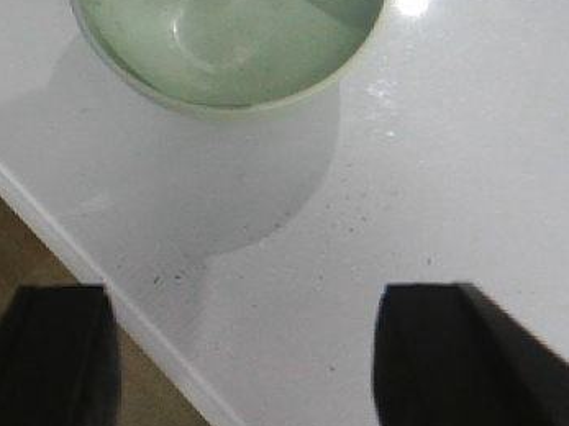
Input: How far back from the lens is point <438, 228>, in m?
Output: Approximately 0.365 metres.
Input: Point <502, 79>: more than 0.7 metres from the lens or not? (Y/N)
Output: N.
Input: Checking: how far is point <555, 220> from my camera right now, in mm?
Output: Roughly 371 millimetres.
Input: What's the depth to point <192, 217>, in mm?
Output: 358 millimetres or so.
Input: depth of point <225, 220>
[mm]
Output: Roughly 358 millimetres from the viewpoint.
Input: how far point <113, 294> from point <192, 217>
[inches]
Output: Estimated: 1.9 inches.
